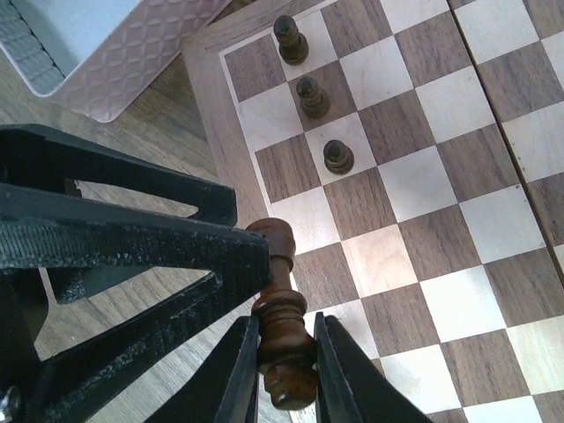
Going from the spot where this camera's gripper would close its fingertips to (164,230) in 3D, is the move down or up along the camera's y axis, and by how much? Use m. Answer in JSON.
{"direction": "up", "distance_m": 0.030}

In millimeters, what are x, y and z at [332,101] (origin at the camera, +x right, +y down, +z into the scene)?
(28, -58, 183)

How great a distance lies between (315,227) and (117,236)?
0.403ft

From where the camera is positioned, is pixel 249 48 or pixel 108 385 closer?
pixel 108 385

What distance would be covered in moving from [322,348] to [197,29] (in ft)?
0.736

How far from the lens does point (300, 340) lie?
86 mm

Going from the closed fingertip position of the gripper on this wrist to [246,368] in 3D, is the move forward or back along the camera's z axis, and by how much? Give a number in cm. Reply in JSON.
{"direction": "back", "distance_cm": 2.3}

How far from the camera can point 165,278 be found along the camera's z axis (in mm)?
232

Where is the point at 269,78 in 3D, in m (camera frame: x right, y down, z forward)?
(-0.006, -0.074, 0.192)

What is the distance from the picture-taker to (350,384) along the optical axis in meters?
0.059

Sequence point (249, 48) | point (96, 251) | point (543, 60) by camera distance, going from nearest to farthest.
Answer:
1. point (96, 251)
2. point (543, 60)
3. point (249, 48)

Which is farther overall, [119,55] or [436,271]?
[119,55]

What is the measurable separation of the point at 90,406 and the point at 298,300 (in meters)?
0.056

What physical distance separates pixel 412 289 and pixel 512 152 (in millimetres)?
80

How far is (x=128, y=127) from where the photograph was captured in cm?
24.4

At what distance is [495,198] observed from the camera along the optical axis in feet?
0.528

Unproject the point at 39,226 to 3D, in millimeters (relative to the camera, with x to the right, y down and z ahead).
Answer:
(-44, 3, 63)

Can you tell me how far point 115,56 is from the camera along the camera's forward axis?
0.670 feet

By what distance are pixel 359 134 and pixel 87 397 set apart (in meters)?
0.156

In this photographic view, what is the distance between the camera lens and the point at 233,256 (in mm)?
89

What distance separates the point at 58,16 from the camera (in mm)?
261

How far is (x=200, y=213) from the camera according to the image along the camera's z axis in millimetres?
131

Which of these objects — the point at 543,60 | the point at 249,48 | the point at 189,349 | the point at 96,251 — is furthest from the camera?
the point at 189,349

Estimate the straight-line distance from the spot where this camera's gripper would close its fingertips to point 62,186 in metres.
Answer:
0.088

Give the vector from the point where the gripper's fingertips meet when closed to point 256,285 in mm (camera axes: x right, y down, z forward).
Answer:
(-8, -14, 1)

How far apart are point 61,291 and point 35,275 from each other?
0.010 metres

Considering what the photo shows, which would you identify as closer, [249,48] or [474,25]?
[474,25]
